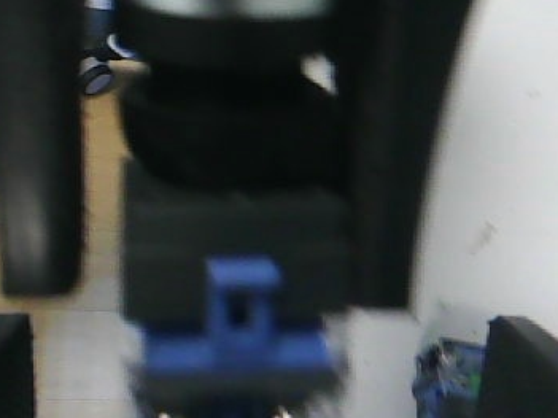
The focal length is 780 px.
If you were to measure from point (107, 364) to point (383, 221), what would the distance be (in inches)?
39.88

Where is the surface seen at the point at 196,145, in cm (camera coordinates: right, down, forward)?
(-1.0, -0.8, 9.8)

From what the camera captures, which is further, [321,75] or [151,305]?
[321,75]

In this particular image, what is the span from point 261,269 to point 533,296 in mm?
329

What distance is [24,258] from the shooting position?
3.79 inches

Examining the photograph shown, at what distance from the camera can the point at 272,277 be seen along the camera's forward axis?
10.0cm

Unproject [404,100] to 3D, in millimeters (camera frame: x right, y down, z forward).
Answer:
(15, -13, 94)

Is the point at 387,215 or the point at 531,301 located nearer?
the point at 387,215

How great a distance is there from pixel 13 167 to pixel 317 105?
0.122 feet

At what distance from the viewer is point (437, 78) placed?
0.094m

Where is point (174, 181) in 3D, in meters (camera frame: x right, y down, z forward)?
(-0.014, -0.004, 0.102)

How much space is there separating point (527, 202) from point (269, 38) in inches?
14.13

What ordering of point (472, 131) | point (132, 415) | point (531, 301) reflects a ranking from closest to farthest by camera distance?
1. point (132, 415)
2. point (531, 301)
3. point (472, 131)

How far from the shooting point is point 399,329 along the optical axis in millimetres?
373

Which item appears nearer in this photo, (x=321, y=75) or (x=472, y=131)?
(x=321, y=75)

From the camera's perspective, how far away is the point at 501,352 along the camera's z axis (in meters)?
0.109

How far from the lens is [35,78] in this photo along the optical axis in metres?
0.082

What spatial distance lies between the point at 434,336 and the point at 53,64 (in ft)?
1.050

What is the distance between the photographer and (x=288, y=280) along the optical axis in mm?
102

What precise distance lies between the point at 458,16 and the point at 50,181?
5.2 centimetres

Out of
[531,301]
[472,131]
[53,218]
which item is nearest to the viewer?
[53,218]

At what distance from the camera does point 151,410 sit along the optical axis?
0.109 meters

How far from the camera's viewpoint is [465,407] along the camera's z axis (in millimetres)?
335
